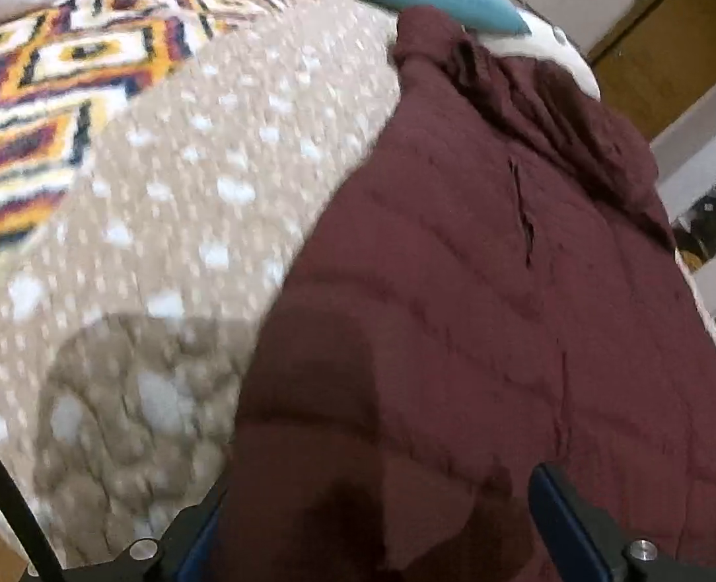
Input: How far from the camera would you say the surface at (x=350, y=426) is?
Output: 9.9 cm
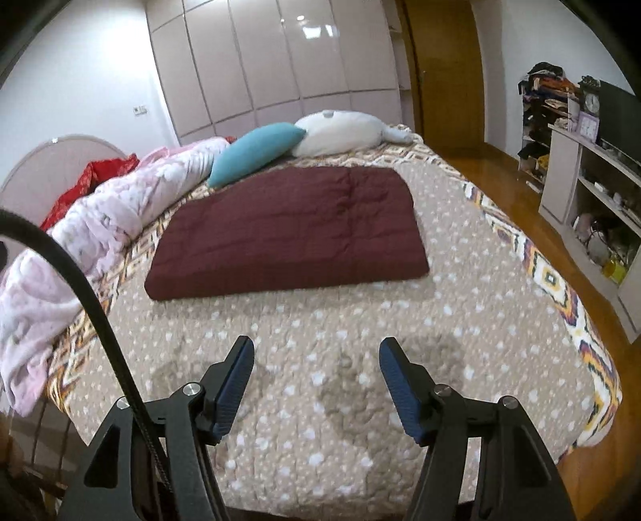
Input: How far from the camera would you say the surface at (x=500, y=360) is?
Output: 21.8 cm
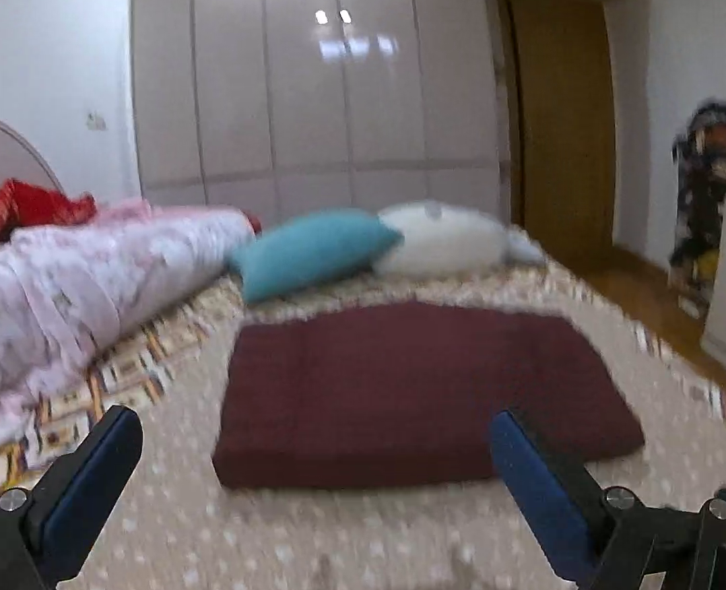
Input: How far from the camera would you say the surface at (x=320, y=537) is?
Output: 35.5 cm
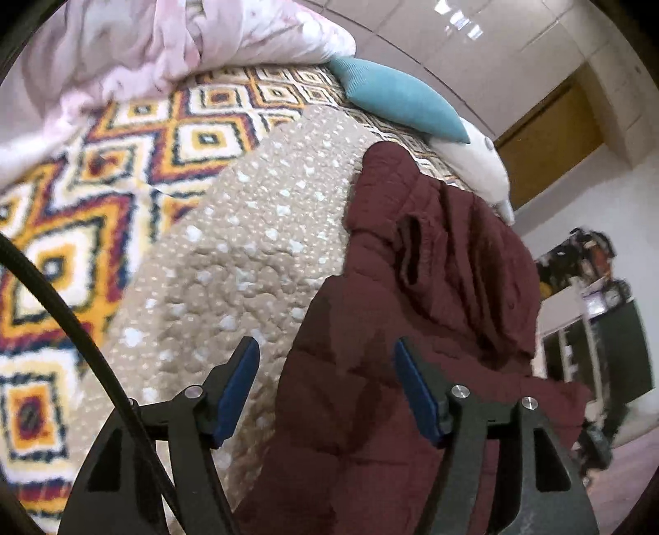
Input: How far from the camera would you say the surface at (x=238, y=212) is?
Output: 21.8 cm
